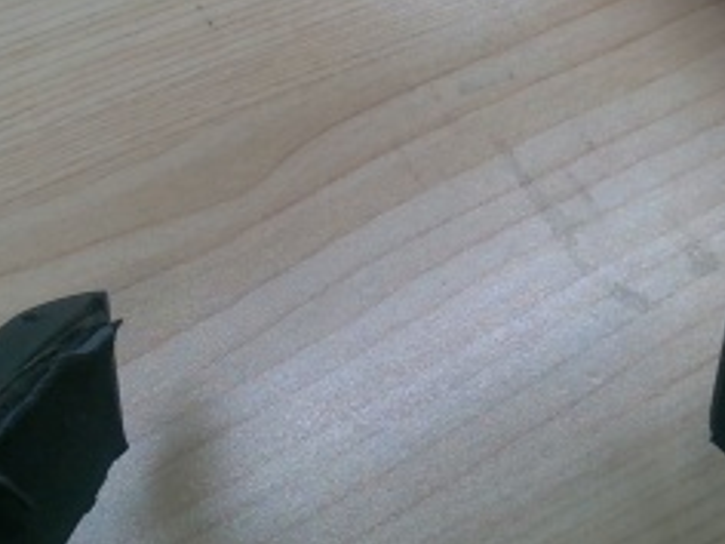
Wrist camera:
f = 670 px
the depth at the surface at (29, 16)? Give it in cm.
15.3

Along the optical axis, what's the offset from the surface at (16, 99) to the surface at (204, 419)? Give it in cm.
-2.8

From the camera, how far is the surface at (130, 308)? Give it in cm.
12.3

